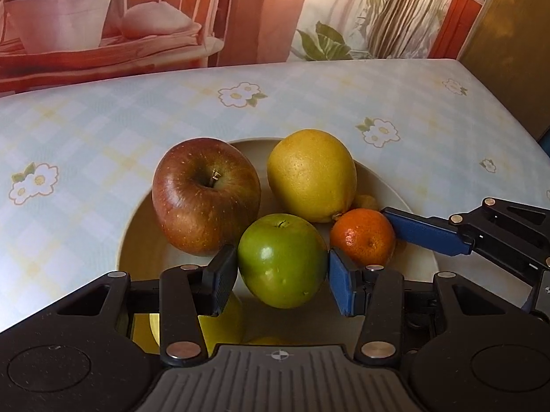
Input: In a NumPy image array indexed as img[row, col] with row 0 at the top, is the row index of the green fruit at (281,249) smaller than that of the red apple at (204,185)?
Output: No
Input: If a hook dragged the cream round plate at (145,251) horizontally until it lined up with the picture's centre, would it move left or right?
Output: Right
Input: If the image is turned a quarter turn counterclockwise, does the lemon at (310,165) end up lower or higher than the red apple at (204,185)?
Output: Higher
Input: Scanning this photo from top to bottom, which do you reach first, the red apple at (204,185) or the green fruit at (281,249)?
Output: The red apple
Input: To guard the red apple at (204,185) against a sideways collision with the lemon at (310,165), on which side of the red apple at (204,185) should a bumper go, left or right?
Output: Right
